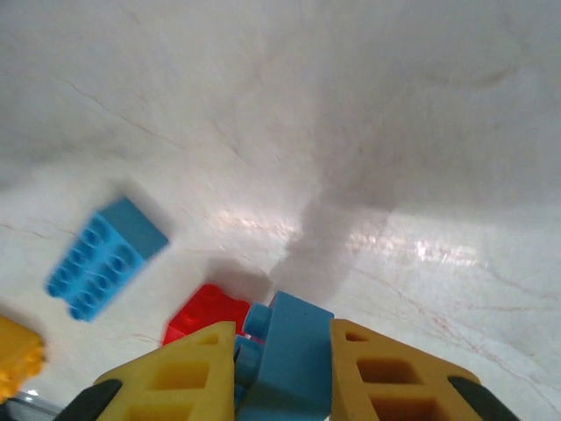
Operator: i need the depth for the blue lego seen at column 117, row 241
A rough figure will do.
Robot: 15 centimetres
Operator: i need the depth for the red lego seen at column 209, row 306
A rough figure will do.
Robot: 15 centimetres
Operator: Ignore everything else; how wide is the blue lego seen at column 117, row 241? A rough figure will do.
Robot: 3 centimetres
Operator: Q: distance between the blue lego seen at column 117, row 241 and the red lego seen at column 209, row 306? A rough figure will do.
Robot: 5 centimetres
